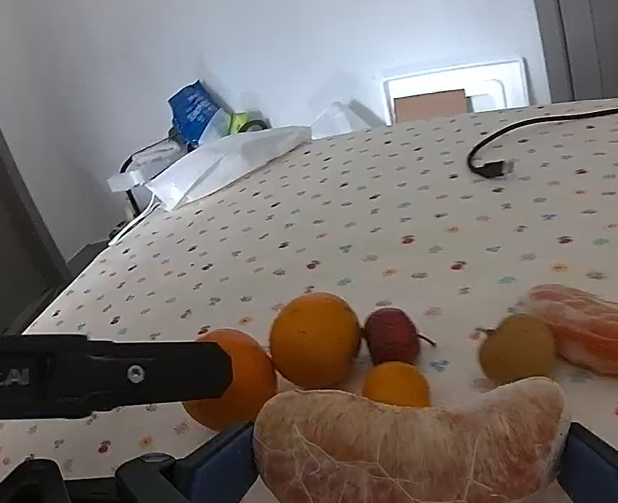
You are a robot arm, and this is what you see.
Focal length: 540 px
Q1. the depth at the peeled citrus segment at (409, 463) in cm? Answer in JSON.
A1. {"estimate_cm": 10.6}

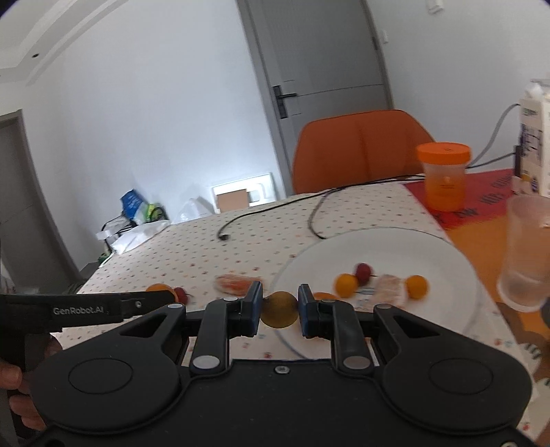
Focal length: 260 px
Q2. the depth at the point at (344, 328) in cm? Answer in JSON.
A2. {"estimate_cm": 7.5}

